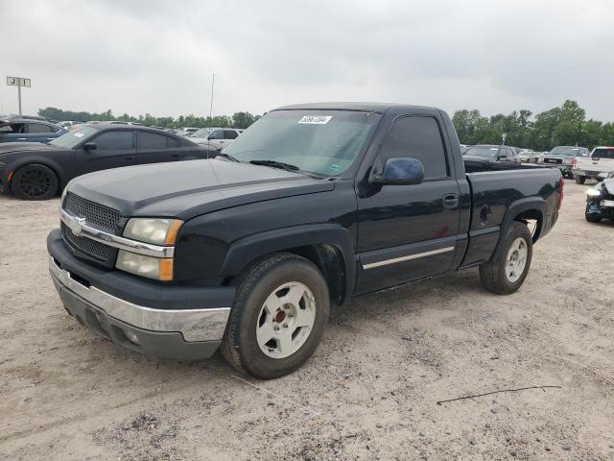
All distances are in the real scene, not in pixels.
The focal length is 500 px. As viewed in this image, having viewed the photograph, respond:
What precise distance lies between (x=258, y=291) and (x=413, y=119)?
2.05m

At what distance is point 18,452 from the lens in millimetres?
2402

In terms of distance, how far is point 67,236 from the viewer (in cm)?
332

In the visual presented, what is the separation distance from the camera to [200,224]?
2.68 m

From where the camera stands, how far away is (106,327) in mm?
2842

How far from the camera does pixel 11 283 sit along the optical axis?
4660 mm

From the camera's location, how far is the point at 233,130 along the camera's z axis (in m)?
21.8

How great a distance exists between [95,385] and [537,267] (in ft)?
18.0

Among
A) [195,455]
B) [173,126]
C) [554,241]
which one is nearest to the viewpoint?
[195,455]

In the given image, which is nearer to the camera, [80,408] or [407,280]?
[80,408]

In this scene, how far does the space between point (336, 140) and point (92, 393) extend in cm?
234

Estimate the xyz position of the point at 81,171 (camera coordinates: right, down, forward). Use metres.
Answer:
(-4.27, -1.11, 9.43)

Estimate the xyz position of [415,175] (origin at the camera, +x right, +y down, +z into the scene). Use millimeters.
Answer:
(752, -381, 3445)

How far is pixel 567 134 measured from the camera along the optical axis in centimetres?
6312

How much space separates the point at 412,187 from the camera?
3.82 m

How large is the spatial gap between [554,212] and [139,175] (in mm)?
4517

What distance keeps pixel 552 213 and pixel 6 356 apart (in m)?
5.35

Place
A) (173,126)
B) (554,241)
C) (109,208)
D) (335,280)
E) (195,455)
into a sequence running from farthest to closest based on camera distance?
(173,126) → (554,241) → (335,280) → (109,208) → (195,455)

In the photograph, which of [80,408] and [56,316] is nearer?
[80,408]

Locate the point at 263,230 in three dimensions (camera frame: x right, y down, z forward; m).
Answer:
(-0.25, 0.00, 2.91)

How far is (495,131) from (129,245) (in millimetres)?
79174

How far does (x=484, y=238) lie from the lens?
15.0 feet

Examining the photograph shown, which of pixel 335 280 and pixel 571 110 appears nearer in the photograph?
pixel 335 280
